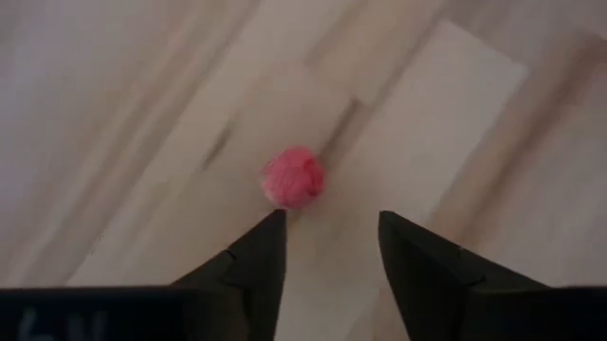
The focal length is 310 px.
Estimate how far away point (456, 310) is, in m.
0.062
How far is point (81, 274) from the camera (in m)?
0.136
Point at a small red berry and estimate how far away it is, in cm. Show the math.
Position in the image: (292, 177)
Endpoints: (271, 201), (315, 157)
Apparent span = √((315 − 271)² + (201 − 157)²) = 62 px
Physical span ≈ 2.6 cm
Distance from the camera = focal length × physical span ÷ apparent span = 310 × 2.6 ÷ 62 = 13.0 cm
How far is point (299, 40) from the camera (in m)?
0.137
